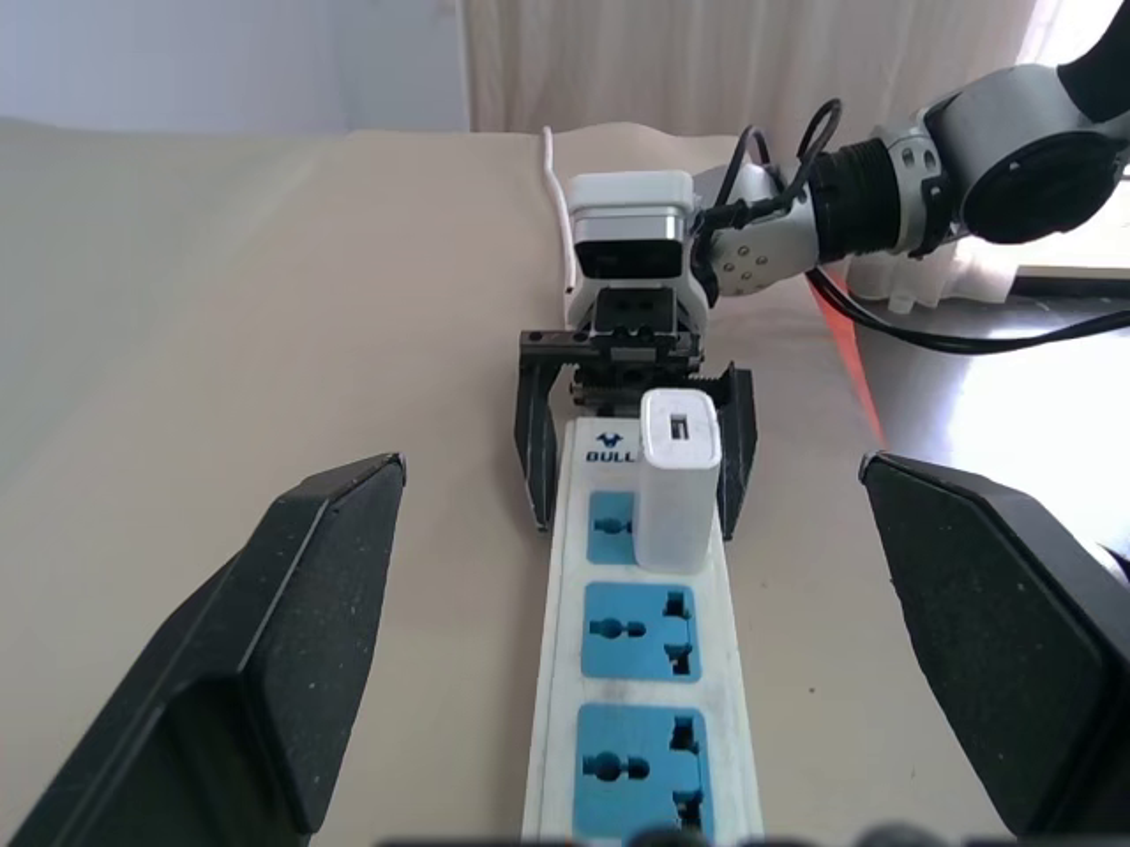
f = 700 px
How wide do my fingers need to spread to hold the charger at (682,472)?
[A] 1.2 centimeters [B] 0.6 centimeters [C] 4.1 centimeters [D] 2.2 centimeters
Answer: [D] 2.2 centimeters
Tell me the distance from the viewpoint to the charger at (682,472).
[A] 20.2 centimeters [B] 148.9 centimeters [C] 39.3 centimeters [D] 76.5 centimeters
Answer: [A] 20.2 centimeters
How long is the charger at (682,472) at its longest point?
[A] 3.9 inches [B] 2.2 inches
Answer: [B] 2.2 inches
